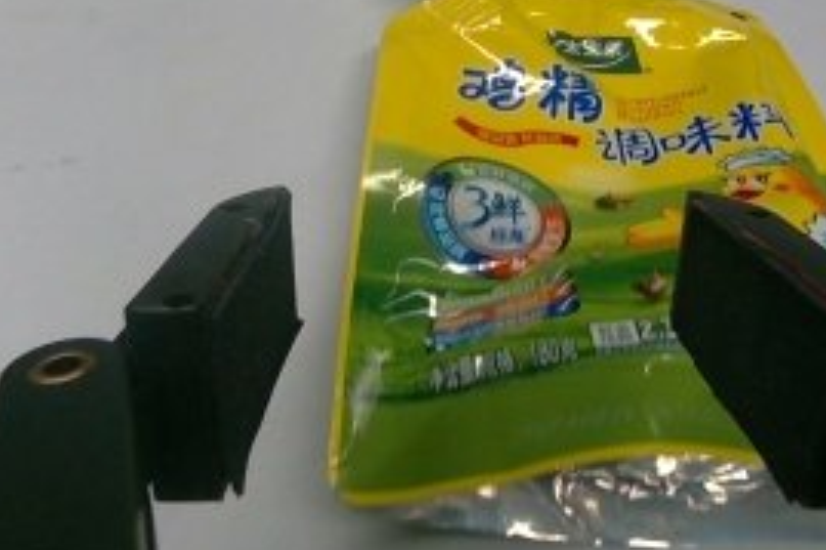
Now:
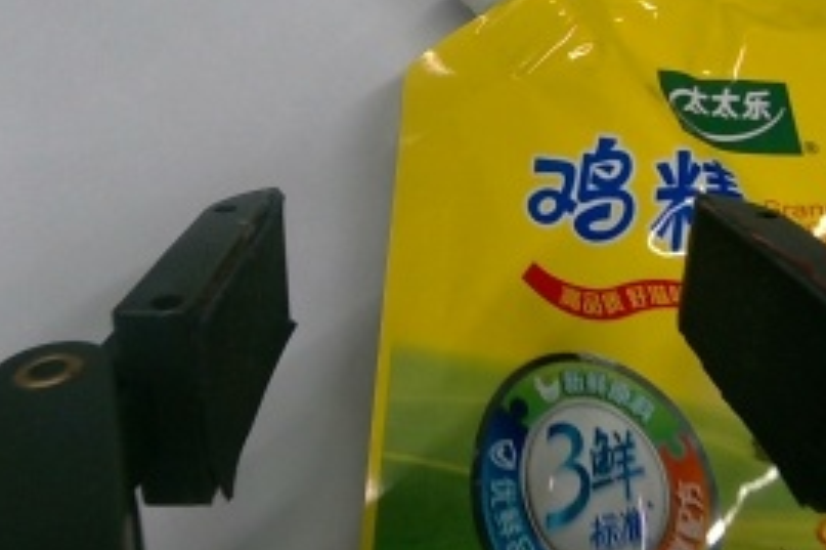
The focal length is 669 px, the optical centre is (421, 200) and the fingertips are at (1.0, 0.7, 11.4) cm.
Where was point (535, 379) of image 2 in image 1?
[459, 165]
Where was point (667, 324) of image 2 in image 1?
[546, 150]
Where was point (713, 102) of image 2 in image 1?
[584, 48]
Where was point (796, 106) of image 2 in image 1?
[639, 49]
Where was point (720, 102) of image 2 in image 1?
[588, 48]
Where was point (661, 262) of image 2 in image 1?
[544, 123]
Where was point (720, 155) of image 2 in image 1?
[586, 73]
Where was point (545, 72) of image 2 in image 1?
[470, 29]
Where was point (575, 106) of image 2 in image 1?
[490, 45]
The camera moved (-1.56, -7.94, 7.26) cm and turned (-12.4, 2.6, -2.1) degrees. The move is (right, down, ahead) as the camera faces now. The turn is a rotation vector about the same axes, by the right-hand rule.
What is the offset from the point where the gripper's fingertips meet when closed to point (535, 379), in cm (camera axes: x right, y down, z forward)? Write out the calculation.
Same point in image 1: (459, 165)
Lens distortion: small
Corrected for the turn = (459, 165) rotated by (12.4, -2.6, 2.1) degrees = (433, 17)
Parallax in y = 17 − 379 = -362 px
Pixels from centre = 17 − 200 = -183 px
Depth = (focal length × move down − pixels from centre × move ahead) / parallax = (669 × (-7.94) − (-183) × 7.26) / (-362) = (-5311.86 − (-1328.58)) / (-362) = -3983.28 / (-362) = 11.0 cm
Right of the camera = (x − centre x) × depth / focal length = (535 − 421) × 11.0 / 669 = 1.9 cm
Down from the camera = (y − centre y) × depth / focal length = (379 − 200) × 11.0 / 669 = 2.9 cm
From the fingertips = (right, down, depth) − fingertips = (1.9, 2.9, 11.0) − (1.0, 0.7, 11.4) = (0.9, 2.2, -0.4) cm
Between the fingers? no
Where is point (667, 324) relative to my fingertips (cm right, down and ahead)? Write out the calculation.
Same point in image 1: (546, 150)
Lens distortion: small
Corrected for the turn = (546, 150) rotated by (12.4, -2.6, 2.1) degrees = (524, 5)
Parallax in y = 5 − 324 = -319 px
Pixels from centre = 5 − 200 = -195 px
Depth = (focal length × move down − pixels from centre × move ahead) / parallax = (669 × (-7.94) − (-195) × 7.26) / (-319) = (-5311.86 − (-1415.7)) / (-319) = -3896.16 / (-319) = 12.2 cm
Right of the camera = (x − centre x) × depth / focal length = (667 − 421) × 12.2 / 669 = 4.5 cm
Down from the camera = (y − centre y) × depth / focal length = (324 − 200) × 12.2 / 669 = 2.3 cm
From the fingertips = (right, down, depth) − fingertips = (4.5, 2.3, 12.2) − (1.0, 0.7, 11.4) = (3.5, 1.6, 0.8) cm
Between the fingers? maybe
